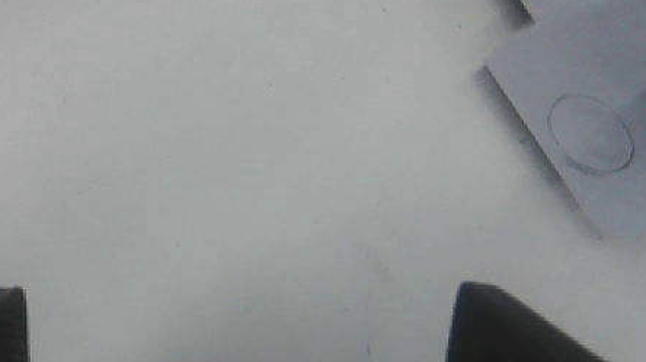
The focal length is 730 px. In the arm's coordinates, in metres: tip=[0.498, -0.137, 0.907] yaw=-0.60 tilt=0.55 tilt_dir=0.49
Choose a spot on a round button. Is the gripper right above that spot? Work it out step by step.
Round button: pixel (591, 133)
Spot straight below the gripper: (112, 279)
Error right in the image ~ 0.183 m
Error up in the image ~ 0.057 m
Image right, in the arm's axes = (cos(yaw), sin(yaw)) = (cos(-0.60), sin(-0.60)) = (0.825, -0.565)
Image up, in the arm's axes = (-sin(yaw), cos(yaw)) = (0.565, 0.825)
Move = error right * image right + error up * image up = 0.183 * (0.825, -0.565) + 0.057 * (0.565, 0.825) = (0.183, -0.056) m
Target = tip + move = (0.498, -0.137) + (0.183, -0.056) = (0.681, -0.193) m
Distance to move = sqrt(0.183**2 + (-0.056)**2) = 0.191 m
Lined up (within 0.02 m)? 0.191 >= 0.02, so no
